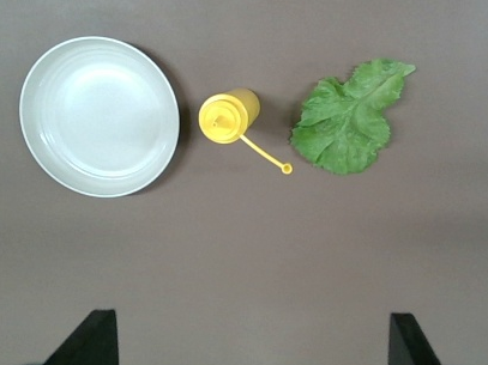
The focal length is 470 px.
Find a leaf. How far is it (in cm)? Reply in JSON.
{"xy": [339, 134], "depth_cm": 58.2}
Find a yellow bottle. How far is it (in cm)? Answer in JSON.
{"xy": [228, 114], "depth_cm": 43.7}
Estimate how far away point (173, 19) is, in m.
0.56
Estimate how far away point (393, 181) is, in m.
0.60
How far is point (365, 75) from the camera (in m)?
0.57
